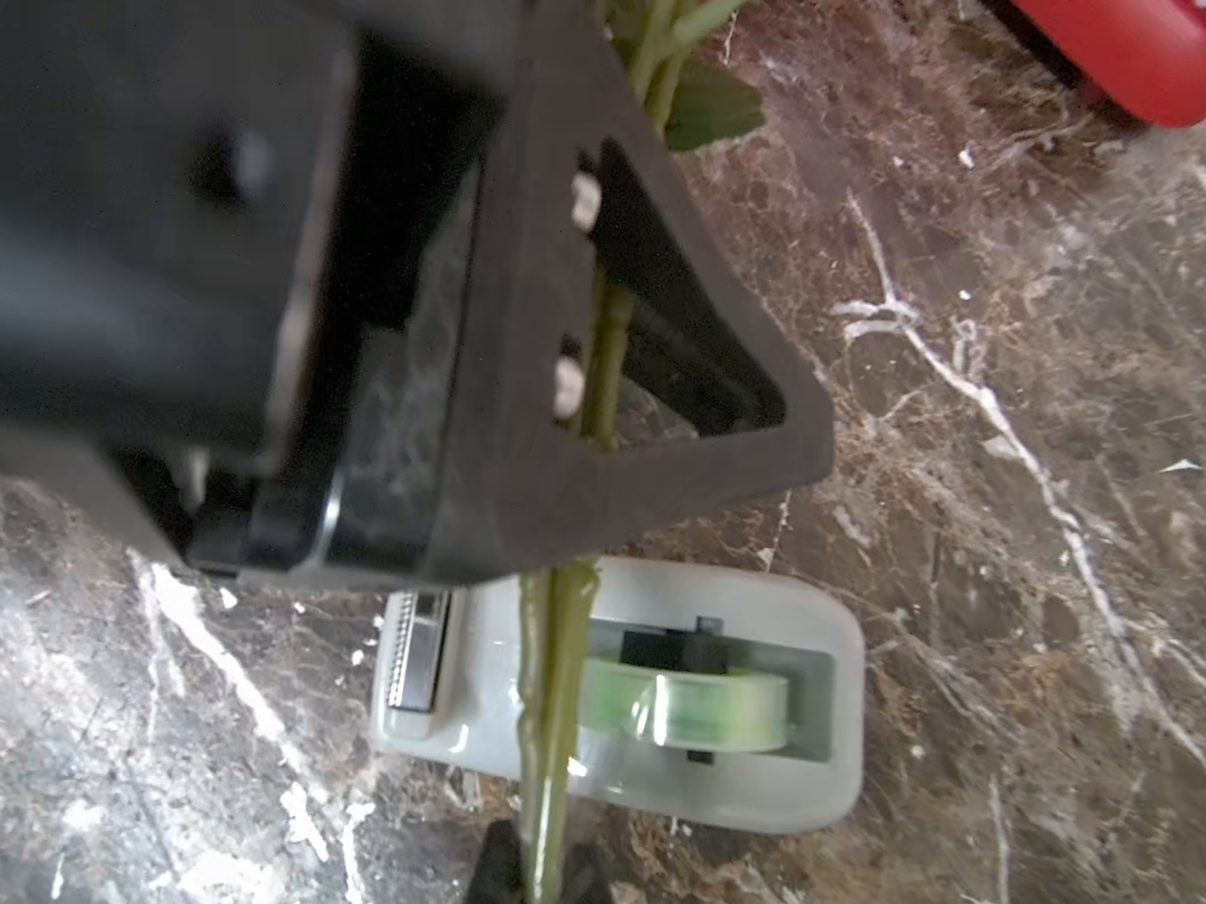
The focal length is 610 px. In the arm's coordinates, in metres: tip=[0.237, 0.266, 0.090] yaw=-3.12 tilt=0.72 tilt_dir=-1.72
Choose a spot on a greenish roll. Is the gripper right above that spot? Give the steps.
Greenish roll: at (685, 709)
Where the gripper would land: (539, 851)
Error right in the image ≈ 0.030 m
Error up in the image ≈ 0.019 m
Image right, in the arm's axes = (cos(yaw), sin(yaw)) = (cos(-3.12), sin(-3.12)) = (-1.000, -0.022)
Image up, in the arm's axes = (-sin(yaw), cos(yaw)) = (0.022, -1.000)
Move = error right × image right + error up × image up = 0.030 × (-1.000, -0.022) + 0.019 × (0.022, -1.000) = (-0.030, -0.020) m
Goal = tip + move = (0.237, 0.266) + (-0.030, -0.020) = (0.207, 0.246) m
Length of the move = √((-0.030)² + (-0.020)²) = 0.036 m
Lined up (within 0.02 m)? 0.036 ≥ 0.02, so no
